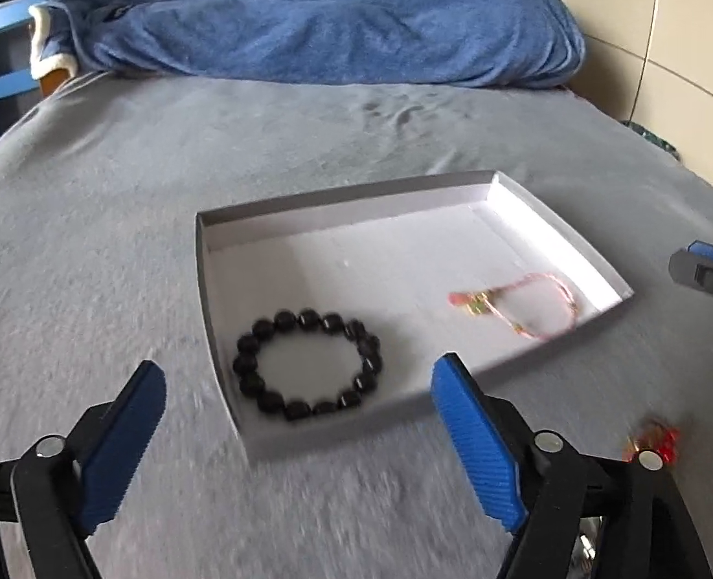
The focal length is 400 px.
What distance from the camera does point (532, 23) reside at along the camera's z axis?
742 millimetres

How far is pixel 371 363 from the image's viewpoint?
0.23m

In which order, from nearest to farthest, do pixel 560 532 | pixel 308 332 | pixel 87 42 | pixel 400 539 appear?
pixel 560 532, pixel 400 539, pixel 308 332, pixel 87 42

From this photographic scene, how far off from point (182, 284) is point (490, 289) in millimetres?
227

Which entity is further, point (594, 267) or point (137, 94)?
point (137, 94)

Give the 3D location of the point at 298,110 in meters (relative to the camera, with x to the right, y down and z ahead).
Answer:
(-0.082, -0.266, 0.549)

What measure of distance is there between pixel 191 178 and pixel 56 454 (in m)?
0.37

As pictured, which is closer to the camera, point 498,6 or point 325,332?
point 325,332

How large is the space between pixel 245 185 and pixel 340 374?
0.24 meters

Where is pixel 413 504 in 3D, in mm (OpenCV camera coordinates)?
(31, 106, 176)

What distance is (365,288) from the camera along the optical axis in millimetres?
284

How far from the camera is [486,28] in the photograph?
0.76 m

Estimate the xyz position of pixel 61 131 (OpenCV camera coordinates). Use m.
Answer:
(-0.421, -0.225, 0.426)

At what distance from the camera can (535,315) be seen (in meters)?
0.28

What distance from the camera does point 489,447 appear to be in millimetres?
82

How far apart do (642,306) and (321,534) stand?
324 mm

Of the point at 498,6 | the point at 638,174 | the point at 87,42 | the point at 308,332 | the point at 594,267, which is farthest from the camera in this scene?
the point at 498,6

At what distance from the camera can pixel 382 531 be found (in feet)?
0.54

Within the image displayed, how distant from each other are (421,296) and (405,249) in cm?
5.4

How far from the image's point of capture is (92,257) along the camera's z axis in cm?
27.6

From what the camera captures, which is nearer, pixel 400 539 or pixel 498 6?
pixel 400 539

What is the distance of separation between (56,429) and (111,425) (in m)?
0.16

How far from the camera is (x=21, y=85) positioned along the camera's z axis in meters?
0.99
